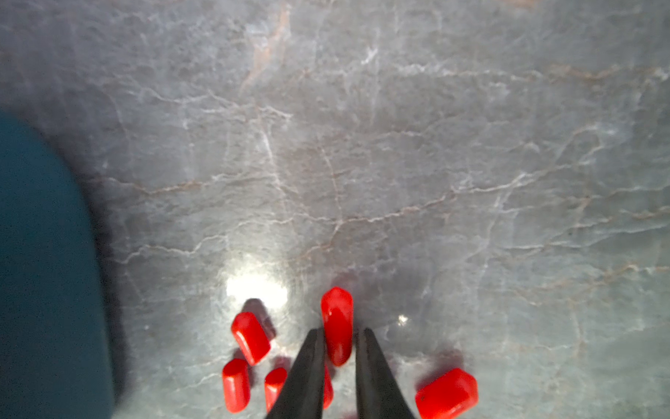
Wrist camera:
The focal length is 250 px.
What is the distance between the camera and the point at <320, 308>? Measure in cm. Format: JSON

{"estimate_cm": 9.8}

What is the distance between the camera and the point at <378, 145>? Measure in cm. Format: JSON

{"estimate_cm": 8.4}

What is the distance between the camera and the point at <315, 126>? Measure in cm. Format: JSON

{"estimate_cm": 8.4}

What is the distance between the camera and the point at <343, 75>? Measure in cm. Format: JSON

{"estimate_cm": 8.0}

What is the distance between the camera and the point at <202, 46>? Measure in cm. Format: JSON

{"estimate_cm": 8.0}

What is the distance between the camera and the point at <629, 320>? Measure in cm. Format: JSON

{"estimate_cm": 9.3}

